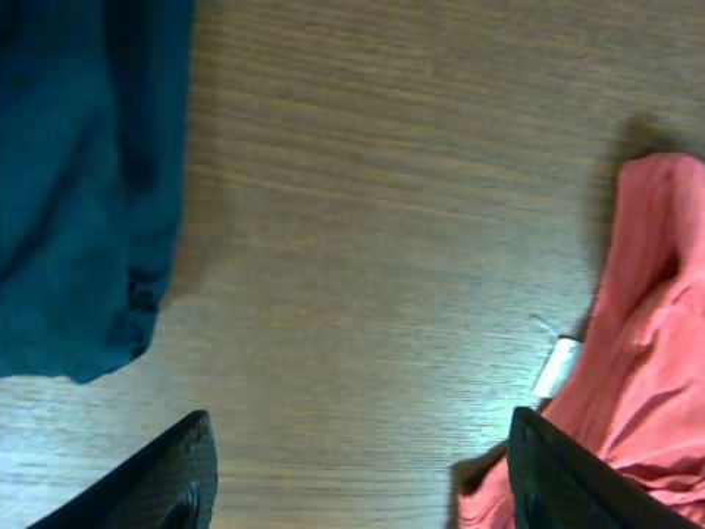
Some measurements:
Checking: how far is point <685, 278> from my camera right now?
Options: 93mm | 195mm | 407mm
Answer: 195mm
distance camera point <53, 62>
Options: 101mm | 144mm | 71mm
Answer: 144mm
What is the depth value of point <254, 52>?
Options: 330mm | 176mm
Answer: 176mm
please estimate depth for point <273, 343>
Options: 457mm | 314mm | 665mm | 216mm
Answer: 216mm
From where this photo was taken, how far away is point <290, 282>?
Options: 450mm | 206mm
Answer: 206mm
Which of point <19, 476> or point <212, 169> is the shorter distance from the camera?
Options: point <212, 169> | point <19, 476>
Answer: point <212, 169>
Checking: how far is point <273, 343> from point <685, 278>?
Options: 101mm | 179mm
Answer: 179mm
